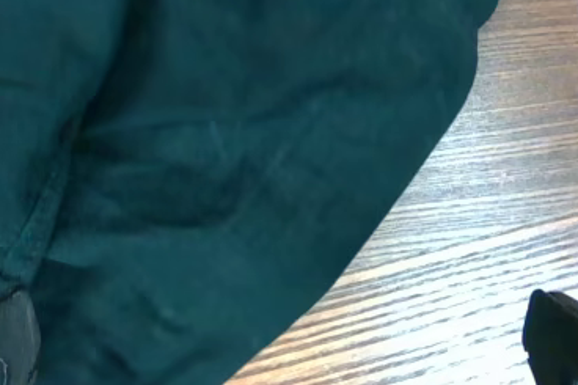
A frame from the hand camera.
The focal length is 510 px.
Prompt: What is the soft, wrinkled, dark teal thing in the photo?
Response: A piece of fabric

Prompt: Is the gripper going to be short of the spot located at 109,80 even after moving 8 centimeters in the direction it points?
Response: Yep

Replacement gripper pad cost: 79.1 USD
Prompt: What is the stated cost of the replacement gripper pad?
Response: 79.1 USD

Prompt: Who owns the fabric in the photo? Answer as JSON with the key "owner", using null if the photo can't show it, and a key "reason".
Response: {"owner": null, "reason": "The photo can't show who owns it."}

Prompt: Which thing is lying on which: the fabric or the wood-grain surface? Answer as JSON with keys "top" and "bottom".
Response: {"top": "fabric", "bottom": "wood-grain surface"}

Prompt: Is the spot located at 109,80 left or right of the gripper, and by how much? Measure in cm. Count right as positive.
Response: -7.0

